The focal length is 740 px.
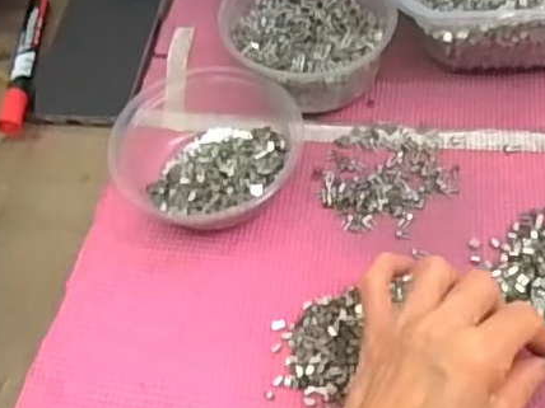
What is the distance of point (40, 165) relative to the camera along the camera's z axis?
531mm

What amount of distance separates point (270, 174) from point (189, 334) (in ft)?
0.34

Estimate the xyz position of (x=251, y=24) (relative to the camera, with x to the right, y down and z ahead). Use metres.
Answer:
(-0.014, -0.124, 0.514)

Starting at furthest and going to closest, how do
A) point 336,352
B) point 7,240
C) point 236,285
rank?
point 7,240, point 236,285, point 336,352

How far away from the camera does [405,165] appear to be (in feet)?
1.54

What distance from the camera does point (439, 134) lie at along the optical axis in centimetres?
48.3

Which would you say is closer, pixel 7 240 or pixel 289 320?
pixel 289 320

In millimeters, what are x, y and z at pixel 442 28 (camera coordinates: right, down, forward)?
(111, -115, 475)

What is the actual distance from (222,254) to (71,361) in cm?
10.2

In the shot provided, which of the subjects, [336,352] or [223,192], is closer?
[336,352]

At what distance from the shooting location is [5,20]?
60.7 centimetres

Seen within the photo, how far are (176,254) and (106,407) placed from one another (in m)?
0.10

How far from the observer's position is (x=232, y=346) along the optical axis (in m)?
0.43

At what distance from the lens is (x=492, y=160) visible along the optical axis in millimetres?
466

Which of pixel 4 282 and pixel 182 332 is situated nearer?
pixel 182 332

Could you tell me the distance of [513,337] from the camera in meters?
0.33

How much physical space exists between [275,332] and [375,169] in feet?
0.40

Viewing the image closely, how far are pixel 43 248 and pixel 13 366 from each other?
77 mm

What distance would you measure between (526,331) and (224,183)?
0.20 m

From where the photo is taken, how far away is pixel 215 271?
17.87 inches

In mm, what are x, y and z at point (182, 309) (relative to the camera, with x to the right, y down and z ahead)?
(-51, 61, 443)

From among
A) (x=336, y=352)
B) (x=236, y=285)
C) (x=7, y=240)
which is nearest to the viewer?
(x=336, y=352)

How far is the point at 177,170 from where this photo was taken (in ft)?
1.59
